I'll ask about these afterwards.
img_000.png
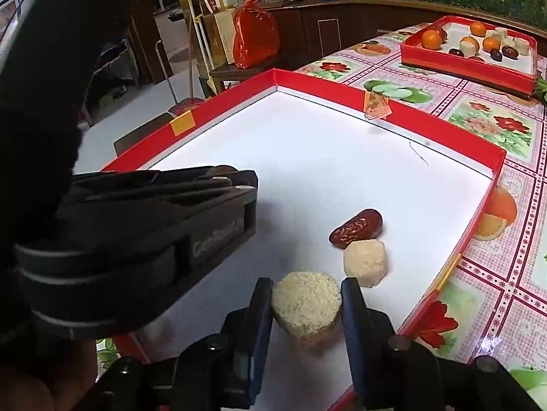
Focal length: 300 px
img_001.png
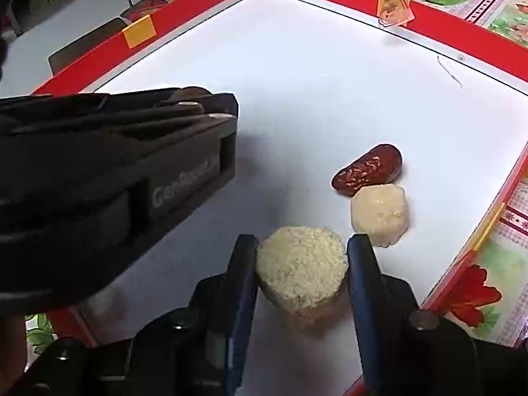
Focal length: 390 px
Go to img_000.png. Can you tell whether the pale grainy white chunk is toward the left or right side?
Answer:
Right.
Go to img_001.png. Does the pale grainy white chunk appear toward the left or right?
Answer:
Right.
